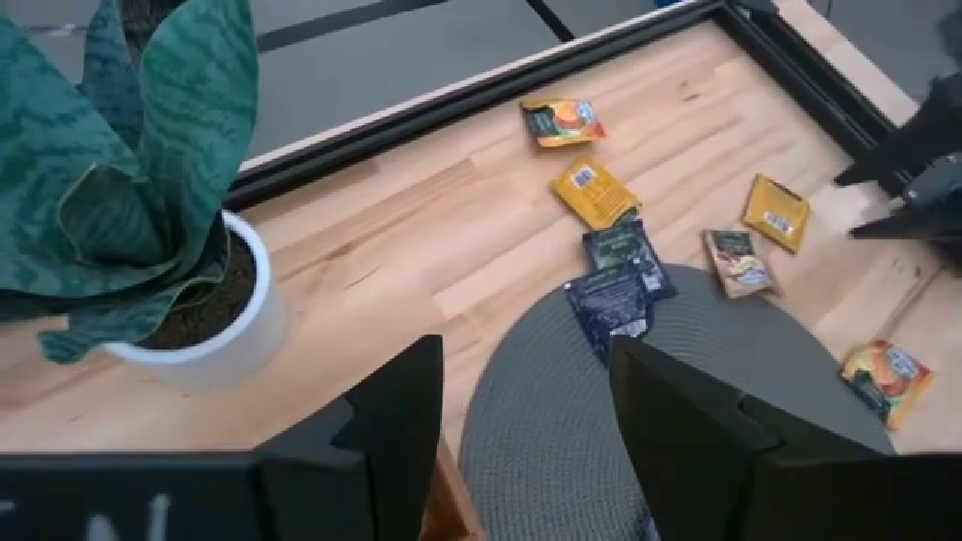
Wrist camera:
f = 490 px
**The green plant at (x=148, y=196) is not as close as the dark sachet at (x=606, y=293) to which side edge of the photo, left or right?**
right

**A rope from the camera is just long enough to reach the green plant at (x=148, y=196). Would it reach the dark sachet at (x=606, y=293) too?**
no

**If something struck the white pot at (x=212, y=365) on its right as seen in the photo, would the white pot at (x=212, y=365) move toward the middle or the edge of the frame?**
the edge

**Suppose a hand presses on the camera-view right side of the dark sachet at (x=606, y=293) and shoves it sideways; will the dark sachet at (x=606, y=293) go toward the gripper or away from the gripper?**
toward the gripper

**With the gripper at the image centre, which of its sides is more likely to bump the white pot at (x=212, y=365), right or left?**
left

